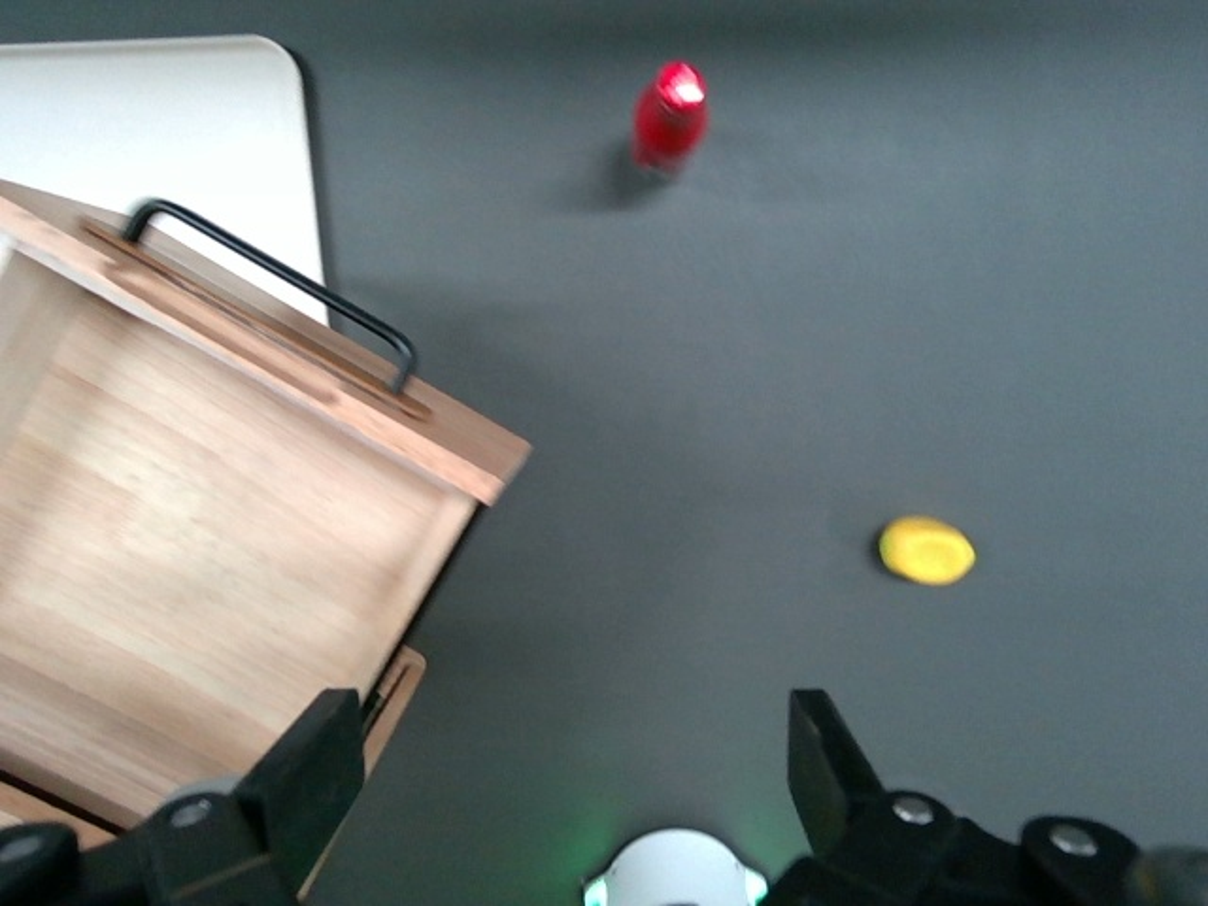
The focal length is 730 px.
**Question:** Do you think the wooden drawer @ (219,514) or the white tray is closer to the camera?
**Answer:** The wooden drawer

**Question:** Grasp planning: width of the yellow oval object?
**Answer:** 0.079 m

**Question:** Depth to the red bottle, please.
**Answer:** 0.468 m

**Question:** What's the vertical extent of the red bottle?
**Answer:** 0.186 m

